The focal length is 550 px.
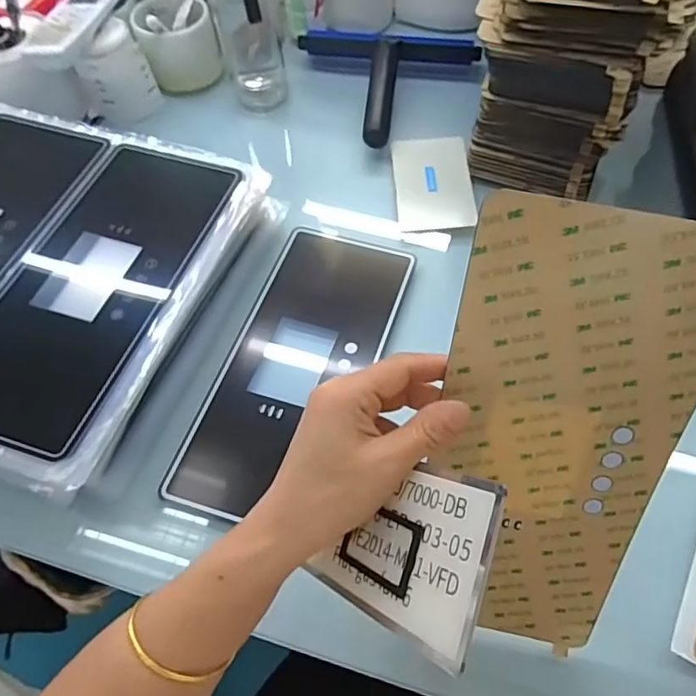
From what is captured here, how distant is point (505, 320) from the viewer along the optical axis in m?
0.266

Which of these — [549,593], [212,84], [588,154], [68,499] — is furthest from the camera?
[212,84]

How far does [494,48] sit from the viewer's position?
18.11 inches

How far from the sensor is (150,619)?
11.29 inches

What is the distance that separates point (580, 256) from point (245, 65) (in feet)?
1.783

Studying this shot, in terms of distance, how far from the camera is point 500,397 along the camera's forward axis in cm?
28.9

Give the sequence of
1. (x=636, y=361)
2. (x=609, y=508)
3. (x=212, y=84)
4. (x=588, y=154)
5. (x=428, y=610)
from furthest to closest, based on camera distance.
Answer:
(x=212, y=84) > (x=588, y=154) > (x=609, y=508) > (x=636, y=361) > (x=428, y=610)

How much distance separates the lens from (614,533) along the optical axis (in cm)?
31.5

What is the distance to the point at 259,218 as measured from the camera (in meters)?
0.531

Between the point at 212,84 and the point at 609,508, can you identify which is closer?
the point at 609,508

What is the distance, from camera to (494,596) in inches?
13.95

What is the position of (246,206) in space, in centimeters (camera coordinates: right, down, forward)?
(-8.8, -12.5, 51.6)

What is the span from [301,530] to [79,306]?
0.295m

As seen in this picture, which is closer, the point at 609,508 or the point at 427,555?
the point at 427,555

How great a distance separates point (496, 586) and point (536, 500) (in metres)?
0.077

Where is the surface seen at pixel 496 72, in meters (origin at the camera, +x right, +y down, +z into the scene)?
(0.137, -0.247, 0.502)

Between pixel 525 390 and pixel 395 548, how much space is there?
0.346 feet

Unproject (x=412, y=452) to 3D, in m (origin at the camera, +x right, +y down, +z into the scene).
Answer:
(0.033, 0.053, 0.270)

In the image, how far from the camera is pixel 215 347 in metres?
0.501

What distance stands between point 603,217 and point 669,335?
0.071 m

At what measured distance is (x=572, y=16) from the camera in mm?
423

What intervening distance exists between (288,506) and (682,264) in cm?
21.2

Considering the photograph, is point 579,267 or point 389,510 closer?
point 579,267
